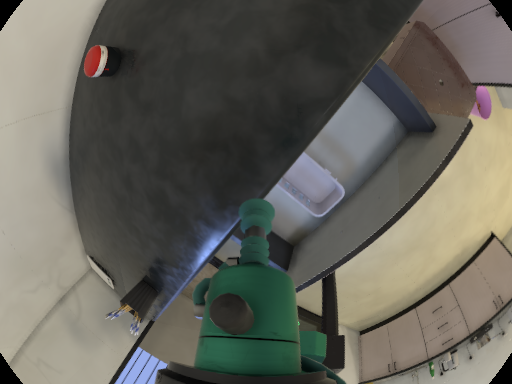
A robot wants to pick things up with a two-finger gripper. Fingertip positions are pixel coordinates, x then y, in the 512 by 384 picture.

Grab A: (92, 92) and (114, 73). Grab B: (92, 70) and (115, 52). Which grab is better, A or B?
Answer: B

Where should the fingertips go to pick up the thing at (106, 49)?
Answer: [[98, 82], [108, 40]]

